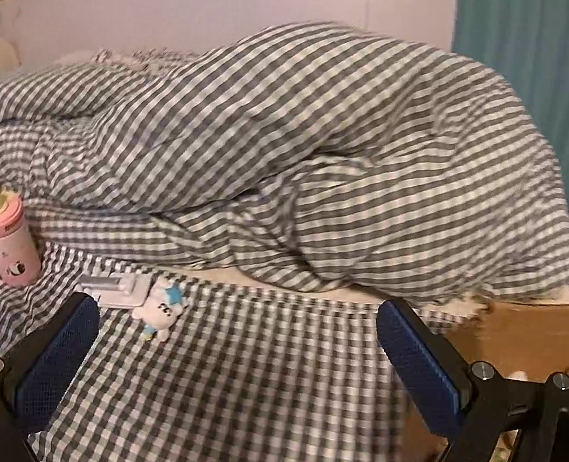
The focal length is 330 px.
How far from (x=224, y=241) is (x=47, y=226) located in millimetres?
302

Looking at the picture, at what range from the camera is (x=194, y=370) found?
354 millimetres

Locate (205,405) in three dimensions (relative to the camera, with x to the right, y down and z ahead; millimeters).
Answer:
(-79, 192, 321)

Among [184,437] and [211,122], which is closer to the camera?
[184,437]

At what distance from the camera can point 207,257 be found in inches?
18.98

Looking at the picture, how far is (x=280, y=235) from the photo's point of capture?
1.519ft

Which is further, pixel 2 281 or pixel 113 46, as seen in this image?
pixel 113 46

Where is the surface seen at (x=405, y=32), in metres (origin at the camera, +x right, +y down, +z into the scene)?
(0.460, -0.688, 0.990)

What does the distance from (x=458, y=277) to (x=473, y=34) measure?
1124mm

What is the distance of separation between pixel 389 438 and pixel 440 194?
0.279 meters

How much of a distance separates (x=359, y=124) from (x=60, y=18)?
4.878ft

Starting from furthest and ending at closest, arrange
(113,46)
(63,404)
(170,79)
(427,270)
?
(113,46), (427,270), (170,79), (63,404)

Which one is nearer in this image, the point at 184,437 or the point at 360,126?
the point at 184,437

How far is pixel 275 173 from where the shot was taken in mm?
409

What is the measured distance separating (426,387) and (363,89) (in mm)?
347

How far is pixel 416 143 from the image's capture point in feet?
1.324

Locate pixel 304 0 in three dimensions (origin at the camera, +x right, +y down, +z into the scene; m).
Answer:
(0.097, -0.798, 0.968)

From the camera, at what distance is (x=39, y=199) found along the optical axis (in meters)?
0.474

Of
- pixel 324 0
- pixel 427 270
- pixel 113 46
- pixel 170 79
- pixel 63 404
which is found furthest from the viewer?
pixel 113 46

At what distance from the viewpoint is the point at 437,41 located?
38.85 inches

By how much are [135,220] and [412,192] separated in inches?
15.46

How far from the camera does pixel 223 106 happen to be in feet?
1.144

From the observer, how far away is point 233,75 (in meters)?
0.344
